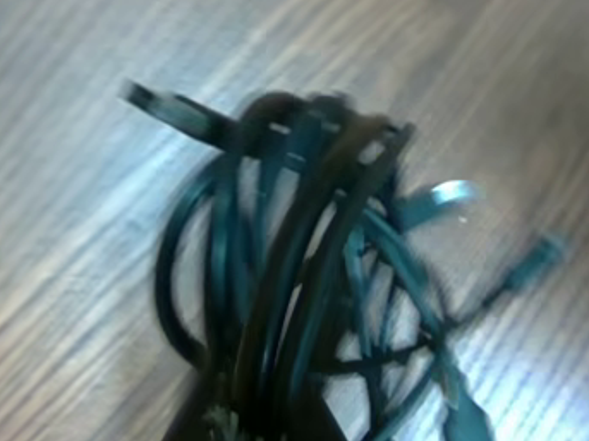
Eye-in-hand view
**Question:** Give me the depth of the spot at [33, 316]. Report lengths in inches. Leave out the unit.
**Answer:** 10.1

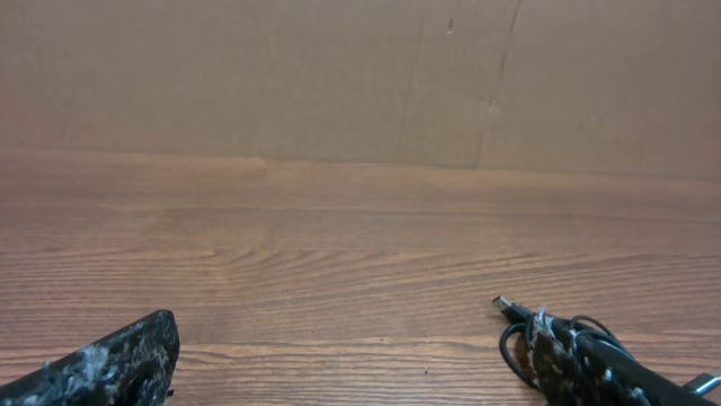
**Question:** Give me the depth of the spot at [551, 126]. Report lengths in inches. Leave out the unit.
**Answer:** 25.4

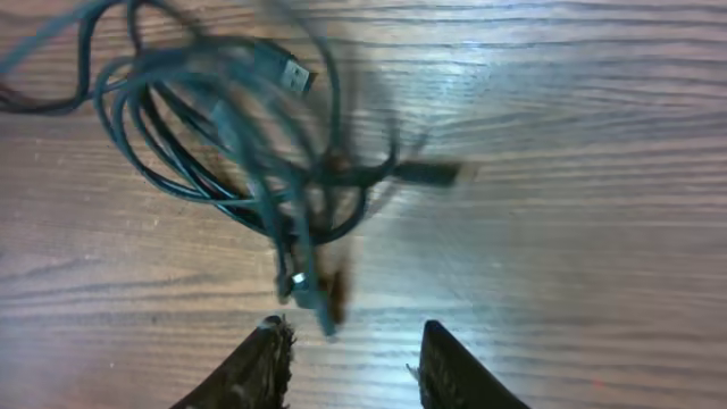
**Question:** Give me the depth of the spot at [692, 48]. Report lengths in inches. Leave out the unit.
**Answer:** 5.3

